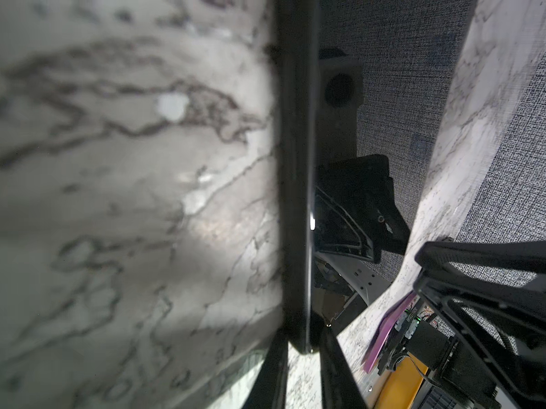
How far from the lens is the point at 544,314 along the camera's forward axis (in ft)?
0.244

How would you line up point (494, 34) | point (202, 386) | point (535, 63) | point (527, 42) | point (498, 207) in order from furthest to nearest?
point (498, 207), point (535, 63), point (527, 42), point (494, 34), point (202, 386)

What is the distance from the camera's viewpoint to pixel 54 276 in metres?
0.040

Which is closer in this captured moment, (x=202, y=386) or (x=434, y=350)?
(x=202, y=386)

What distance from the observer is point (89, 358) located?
48 millimetres

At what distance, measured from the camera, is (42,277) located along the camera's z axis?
0.039 meters

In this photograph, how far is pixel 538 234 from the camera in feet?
1.452

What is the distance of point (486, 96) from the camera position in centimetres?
18.2

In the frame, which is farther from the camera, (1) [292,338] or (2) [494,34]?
(2) [494,34]

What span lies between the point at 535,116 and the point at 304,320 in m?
0.661

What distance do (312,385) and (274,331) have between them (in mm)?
81

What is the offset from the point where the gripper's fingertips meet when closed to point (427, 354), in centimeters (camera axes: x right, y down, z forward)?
(26.3, 19.6, 27.6)

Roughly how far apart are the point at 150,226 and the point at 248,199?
0.021 meters

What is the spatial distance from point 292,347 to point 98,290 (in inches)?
2.30

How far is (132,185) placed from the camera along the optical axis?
1.64 inches

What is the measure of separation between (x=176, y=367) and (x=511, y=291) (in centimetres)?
12.8

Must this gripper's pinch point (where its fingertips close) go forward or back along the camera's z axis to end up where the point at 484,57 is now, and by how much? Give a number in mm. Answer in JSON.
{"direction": "forward", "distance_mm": 43}

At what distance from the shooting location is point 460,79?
0.123 m

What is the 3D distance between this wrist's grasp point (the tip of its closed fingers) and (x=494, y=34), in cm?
20.9

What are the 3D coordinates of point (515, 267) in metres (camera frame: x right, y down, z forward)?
(0.120, 0.029, 0.098)

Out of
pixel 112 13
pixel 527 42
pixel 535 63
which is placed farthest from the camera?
pixel 535 63

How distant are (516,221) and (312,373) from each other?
0.641 meters

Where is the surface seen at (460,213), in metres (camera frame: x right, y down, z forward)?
(0.337, 0.016, 0.372)

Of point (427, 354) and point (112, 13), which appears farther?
point (427, 354)

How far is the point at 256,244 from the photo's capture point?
6.6 centimetres

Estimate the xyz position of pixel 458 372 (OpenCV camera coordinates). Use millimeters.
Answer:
(297, 251, 326)

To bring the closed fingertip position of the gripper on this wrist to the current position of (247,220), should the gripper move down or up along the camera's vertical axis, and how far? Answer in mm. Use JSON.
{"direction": "up", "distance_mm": 49}
